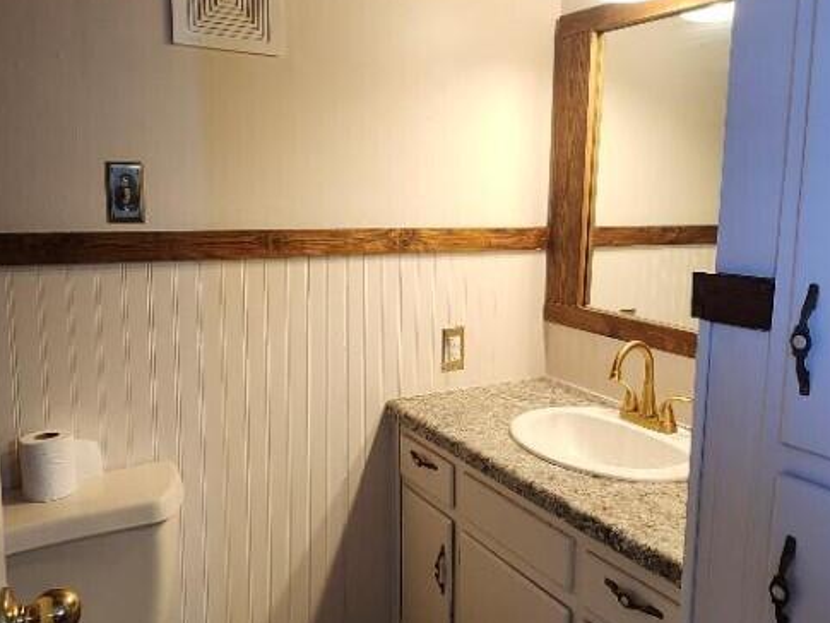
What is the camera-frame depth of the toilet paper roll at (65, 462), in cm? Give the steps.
Edge pixels: (18, 466), (103, 466)
True size across the line of sight ≈ 16.9 cm
Size in pixels = 103 - 18 = 85 px
Focal length ≈ 740 px
Distance from the camera = focal length · true size / size in pixels = 740 · 16.9 / 85 = 147.1 cm
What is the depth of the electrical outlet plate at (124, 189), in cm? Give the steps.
Edge pixels: (123, 160), (126, 225)
True size across the line of sight ≈ 13.8 cm
Size in pixels = √((126 - 123)² + (225 - 160)²) = 65 px
Distance from the camera = focal length · true size / size in pixels = 740 · 13.8 / 65 = 157.1 cm
